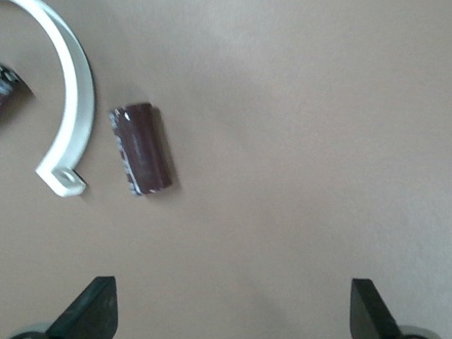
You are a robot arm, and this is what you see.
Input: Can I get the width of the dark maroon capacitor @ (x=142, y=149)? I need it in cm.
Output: 3.0 centimeters
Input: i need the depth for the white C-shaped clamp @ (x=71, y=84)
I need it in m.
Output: 0.270 meters
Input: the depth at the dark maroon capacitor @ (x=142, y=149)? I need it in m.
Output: 0.272 meters
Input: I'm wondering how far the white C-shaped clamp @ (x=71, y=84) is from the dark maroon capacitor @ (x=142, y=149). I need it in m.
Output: 0.066 meters
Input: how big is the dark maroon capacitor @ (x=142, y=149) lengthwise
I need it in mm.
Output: 62 millimeters
